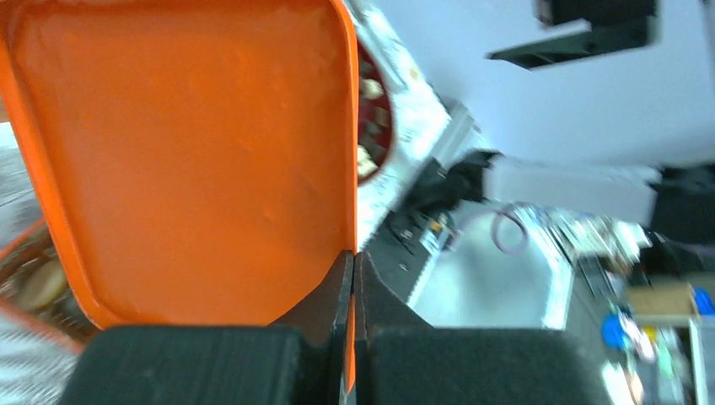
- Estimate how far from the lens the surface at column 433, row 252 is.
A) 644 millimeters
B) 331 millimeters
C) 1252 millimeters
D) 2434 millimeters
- A) 644 millimeters
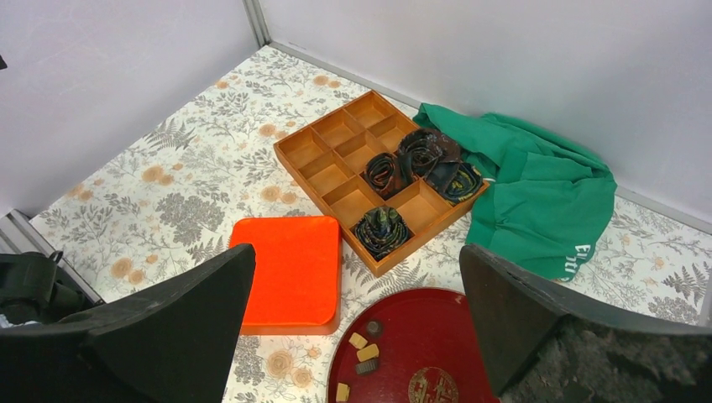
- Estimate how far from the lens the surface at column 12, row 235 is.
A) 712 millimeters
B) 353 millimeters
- A) 712 millimeters
